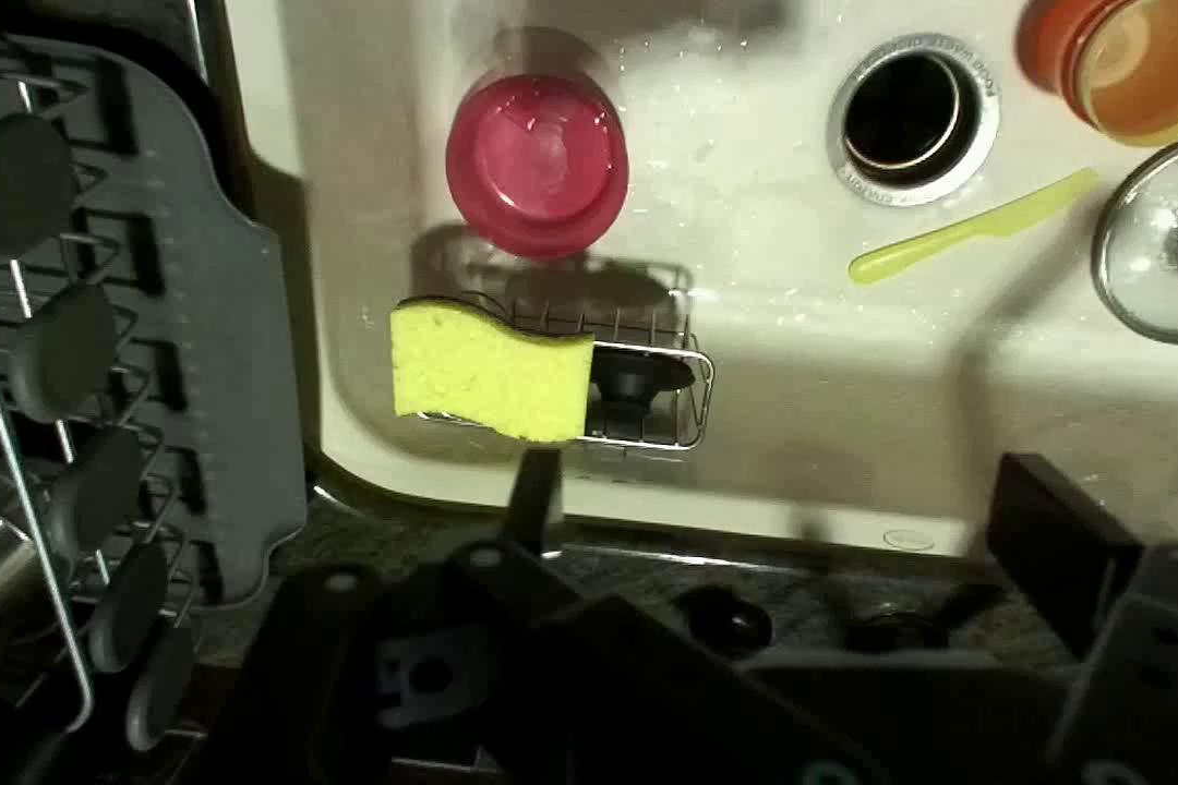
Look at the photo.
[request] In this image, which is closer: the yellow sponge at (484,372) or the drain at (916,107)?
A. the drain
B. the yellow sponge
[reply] B.
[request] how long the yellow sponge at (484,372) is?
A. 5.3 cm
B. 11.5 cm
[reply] B.
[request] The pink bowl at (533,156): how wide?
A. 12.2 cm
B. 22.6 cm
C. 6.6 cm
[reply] A.
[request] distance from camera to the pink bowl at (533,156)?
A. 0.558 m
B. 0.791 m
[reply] A.
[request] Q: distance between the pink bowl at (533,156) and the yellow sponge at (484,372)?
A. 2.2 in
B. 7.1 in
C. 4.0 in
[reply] B.
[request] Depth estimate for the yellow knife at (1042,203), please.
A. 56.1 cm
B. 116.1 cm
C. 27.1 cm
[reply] A.
